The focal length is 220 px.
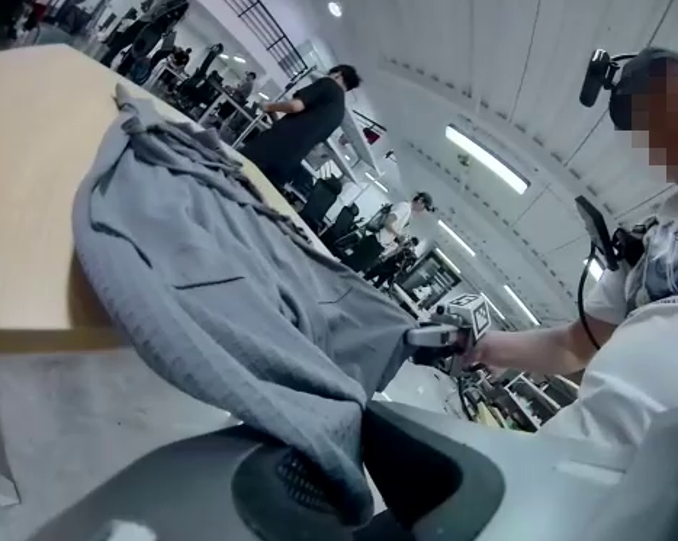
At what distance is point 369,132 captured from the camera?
6.884 metres

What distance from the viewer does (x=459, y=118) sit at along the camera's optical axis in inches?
92.15

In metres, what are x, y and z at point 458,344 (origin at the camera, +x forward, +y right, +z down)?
(0.355, 0.220, 0.134)

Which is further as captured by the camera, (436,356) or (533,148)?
(533,148)

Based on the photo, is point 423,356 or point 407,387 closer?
point 423,356

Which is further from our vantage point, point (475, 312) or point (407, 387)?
point (407, 387)

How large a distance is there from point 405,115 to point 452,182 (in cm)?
146.2

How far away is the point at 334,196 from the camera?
2771 millimetres

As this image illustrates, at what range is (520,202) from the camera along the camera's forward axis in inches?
97.97

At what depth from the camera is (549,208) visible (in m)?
2.020

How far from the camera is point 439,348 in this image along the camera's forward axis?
1.200 feet

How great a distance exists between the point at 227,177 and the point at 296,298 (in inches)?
15.36

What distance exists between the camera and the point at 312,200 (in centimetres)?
254.6

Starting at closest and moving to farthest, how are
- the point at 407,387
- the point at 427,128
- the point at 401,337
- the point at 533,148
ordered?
the point at 401,337 → the point at 533,148 → the point at 407,387 → the point at 427,128

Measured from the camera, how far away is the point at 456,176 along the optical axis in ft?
11.752

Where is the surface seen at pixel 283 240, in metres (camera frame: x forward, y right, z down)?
(0.466, -0.118, -0.066)

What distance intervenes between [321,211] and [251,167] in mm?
1758

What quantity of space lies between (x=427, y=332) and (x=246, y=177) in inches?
22.72

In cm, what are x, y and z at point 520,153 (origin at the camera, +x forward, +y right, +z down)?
(169.1, 178.4, -125.0)

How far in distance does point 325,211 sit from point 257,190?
2254 millimetres

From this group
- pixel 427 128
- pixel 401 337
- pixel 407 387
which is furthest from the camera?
pixel 427 128

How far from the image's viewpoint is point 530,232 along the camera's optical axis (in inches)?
106.91

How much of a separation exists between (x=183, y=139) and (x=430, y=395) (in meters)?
3.677
